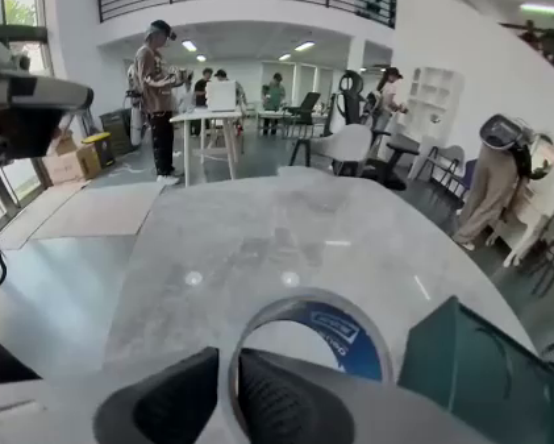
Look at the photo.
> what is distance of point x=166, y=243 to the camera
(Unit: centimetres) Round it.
Roughly 31cm.
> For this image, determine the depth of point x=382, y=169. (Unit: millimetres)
1602mm, roughly.
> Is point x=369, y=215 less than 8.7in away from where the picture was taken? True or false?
false
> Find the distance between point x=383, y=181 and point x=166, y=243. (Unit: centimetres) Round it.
About 165cm.
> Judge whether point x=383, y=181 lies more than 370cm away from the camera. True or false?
false
